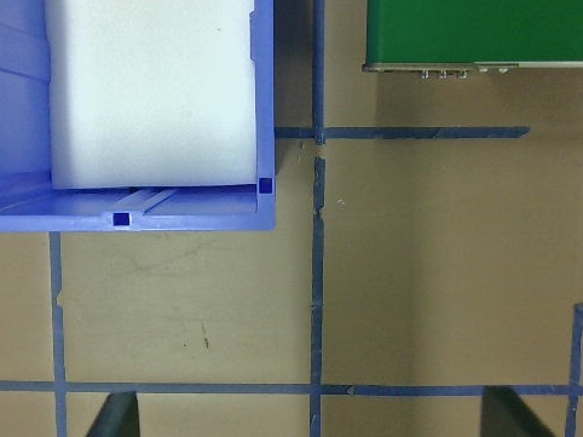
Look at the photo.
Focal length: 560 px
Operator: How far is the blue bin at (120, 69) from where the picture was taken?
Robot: 17.0 in
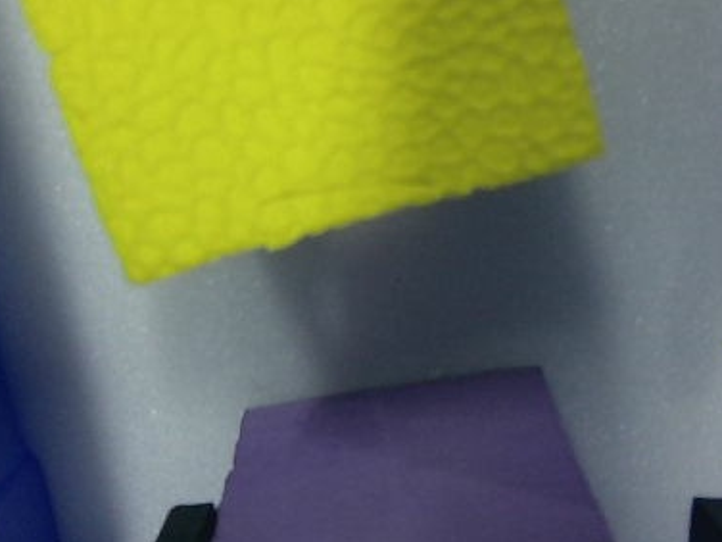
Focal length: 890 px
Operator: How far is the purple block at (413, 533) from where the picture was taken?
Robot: 5.5 in
